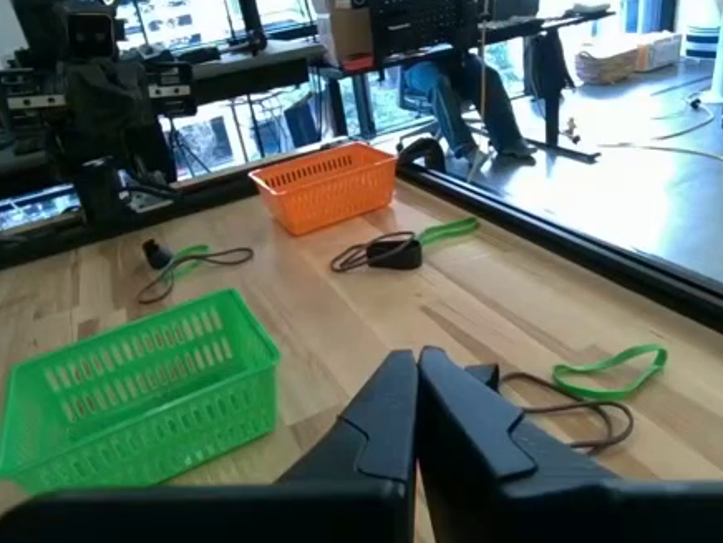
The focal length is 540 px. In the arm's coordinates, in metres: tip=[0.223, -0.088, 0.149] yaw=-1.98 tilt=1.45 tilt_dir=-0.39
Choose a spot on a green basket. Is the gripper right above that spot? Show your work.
Green basket: pixel (150, 364)
Spot straight below the gripper: below the image
Error right in the image ≈ -0.187 m
Error up in the image ≈ 0.220 m
Image right, in the arm's axes = (cos(yaw), sin(yaw)) = (cos(-1.98), sin(-1.98)) = (-0.398, -0.917)
Image up, in the arm's axes = (-sin(yaw), cos(yaw)) = (0.917, -0.398)
Move = error right × image right + error up × image up = -0.187 × (-0.398, -0.917) + 0.220 × (0.917, -0.398) = (0.276, 0.084) m
Goal = tip + move = (0.223, -0.088) + (0.276, 0.084) = (0.499, -0.004) m
Length of the move = √(0.276² + 0.084²) = 0.288 m
Lined up (within 0.02 m)? 0.288 ≥ 0.02, so no
